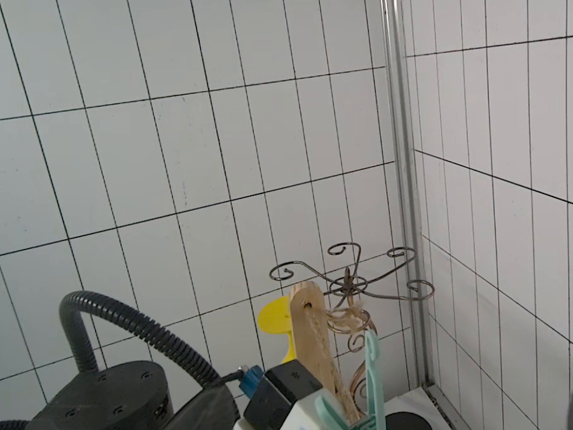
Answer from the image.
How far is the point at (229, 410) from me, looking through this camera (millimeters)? Maybe 103 mm.
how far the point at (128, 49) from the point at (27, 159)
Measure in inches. The distance is about 7.5 in.
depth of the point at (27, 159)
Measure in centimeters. 68.8 cm.
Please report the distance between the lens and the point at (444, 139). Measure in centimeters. Roughly 63.8 cm from the viewpoint.
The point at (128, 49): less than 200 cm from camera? Yes
